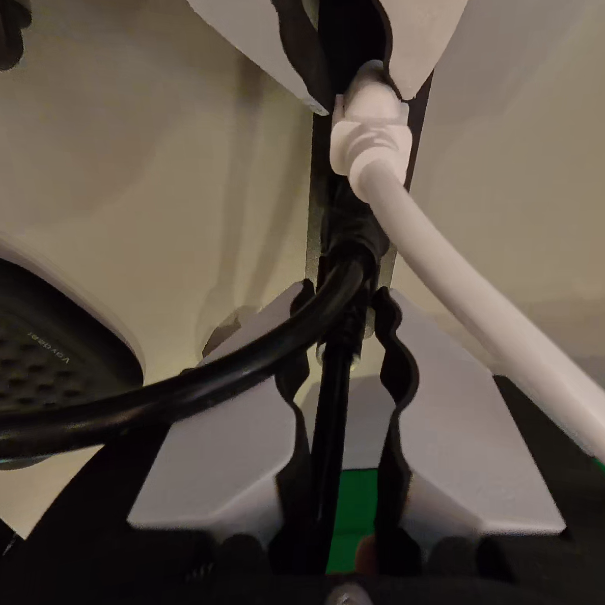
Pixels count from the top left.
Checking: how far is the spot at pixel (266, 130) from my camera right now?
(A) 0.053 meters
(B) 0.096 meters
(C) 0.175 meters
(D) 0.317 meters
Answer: (C) 0.175 meters
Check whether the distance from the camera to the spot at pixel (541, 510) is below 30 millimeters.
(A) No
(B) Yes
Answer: (A) No
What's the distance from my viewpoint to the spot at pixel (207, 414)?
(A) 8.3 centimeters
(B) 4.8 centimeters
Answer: (A) 8.3 centimeters
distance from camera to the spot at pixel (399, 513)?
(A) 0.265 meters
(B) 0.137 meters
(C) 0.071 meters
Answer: (C) 0.071 meters
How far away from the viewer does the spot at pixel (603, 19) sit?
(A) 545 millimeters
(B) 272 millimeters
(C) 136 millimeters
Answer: (C) 136 millimeters
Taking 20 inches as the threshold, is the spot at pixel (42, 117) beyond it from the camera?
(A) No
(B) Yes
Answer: (A) No
